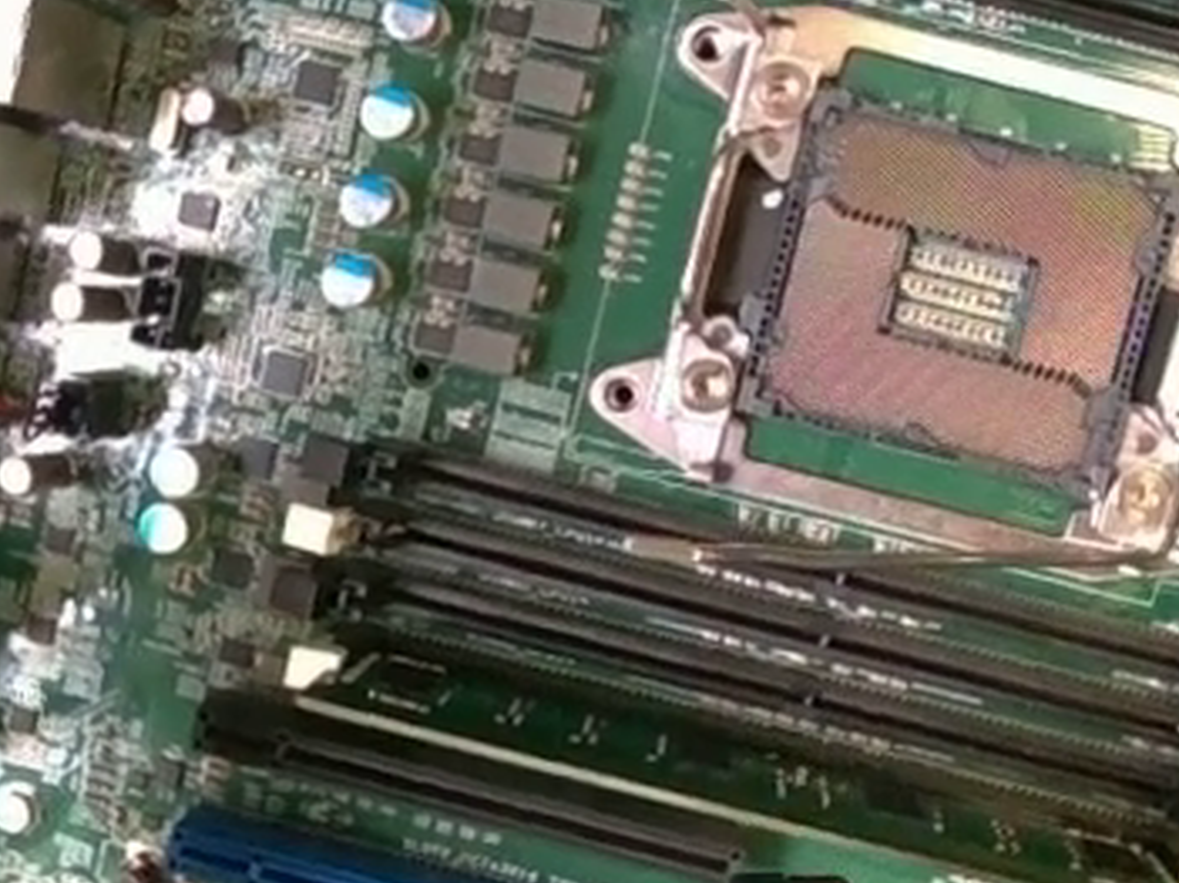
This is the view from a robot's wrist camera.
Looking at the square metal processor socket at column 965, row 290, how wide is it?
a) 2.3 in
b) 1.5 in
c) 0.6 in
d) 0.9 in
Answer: a) 2.3 in
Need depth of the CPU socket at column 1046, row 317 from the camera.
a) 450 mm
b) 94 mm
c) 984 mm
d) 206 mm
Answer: d) 206 mm
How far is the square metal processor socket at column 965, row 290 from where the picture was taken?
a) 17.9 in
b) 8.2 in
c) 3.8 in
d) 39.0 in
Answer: b) 8.2 in
